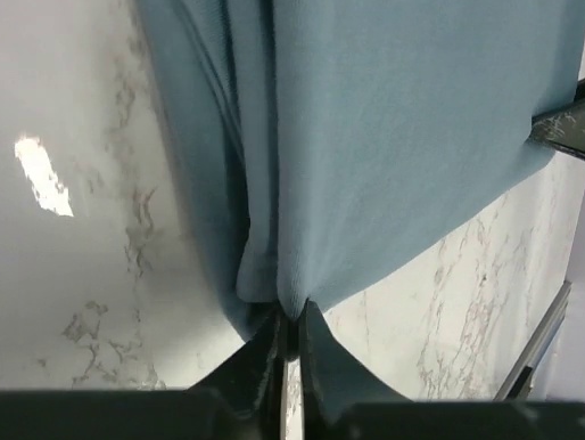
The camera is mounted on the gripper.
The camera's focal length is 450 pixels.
Question: Give me the fingertip distance to the cloth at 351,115. In cm, please. Round it.
Answer: 7 cm

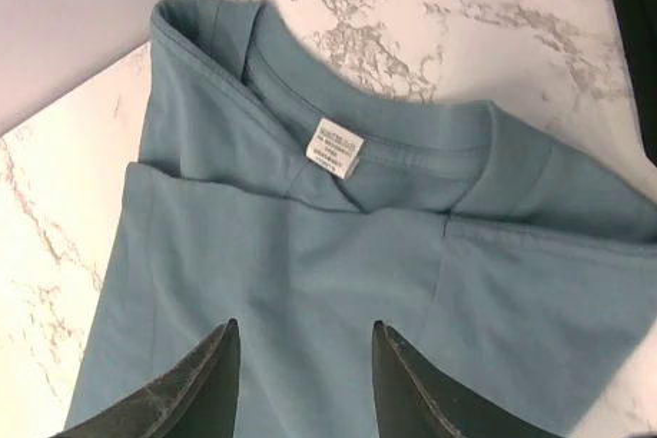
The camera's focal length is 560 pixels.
Question: Give me the fingertip distance to the cloth at 474,234. In cm, please. Round it.
Answer: 12 cm

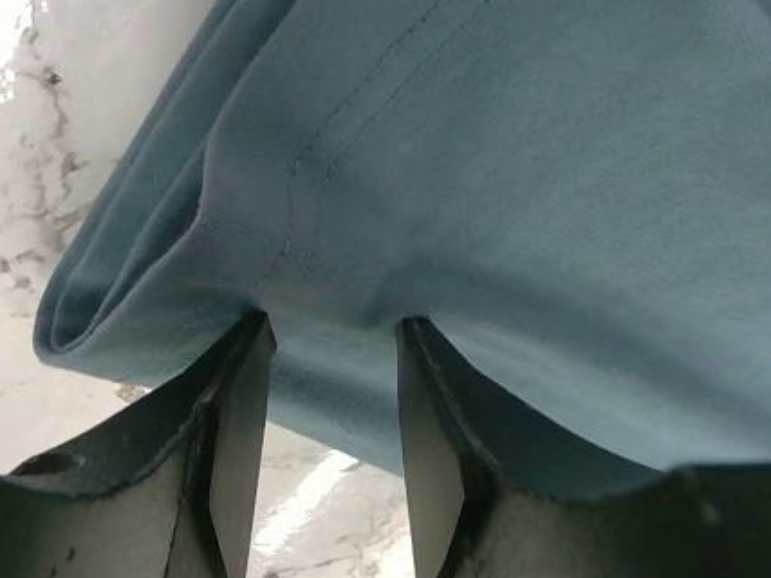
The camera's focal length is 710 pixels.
Question: Give me the fingertip distance to the cloth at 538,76. In cm, please. Round it.
Answer: 7 cm

